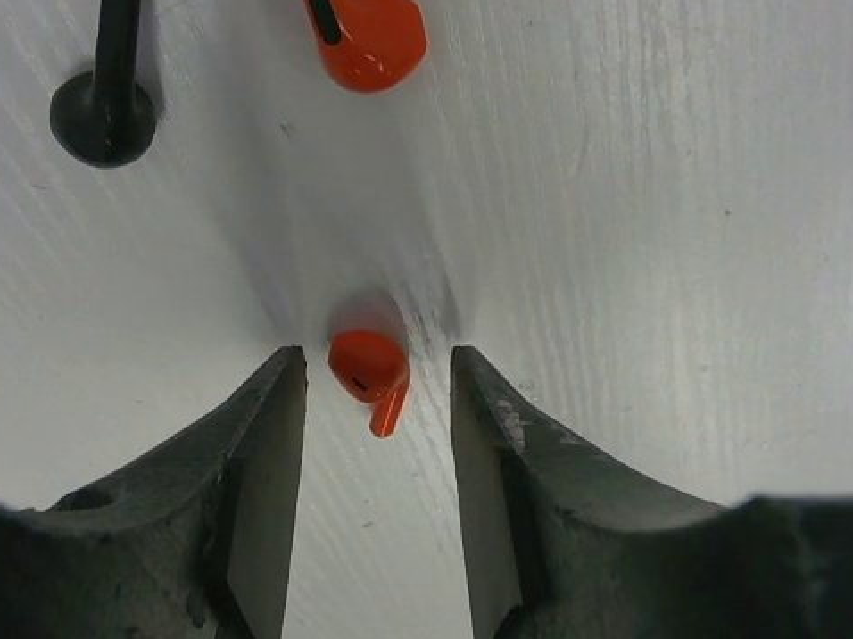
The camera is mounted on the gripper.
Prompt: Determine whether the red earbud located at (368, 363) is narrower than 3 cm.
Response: yes

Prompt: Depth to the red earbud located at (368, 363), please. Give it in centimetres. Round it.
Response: 15

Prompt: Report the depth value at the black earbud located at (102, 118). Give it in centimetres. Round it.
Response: 11

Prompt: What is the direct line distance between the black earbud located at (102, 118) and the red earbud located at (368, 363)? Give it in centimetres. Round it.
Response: 7

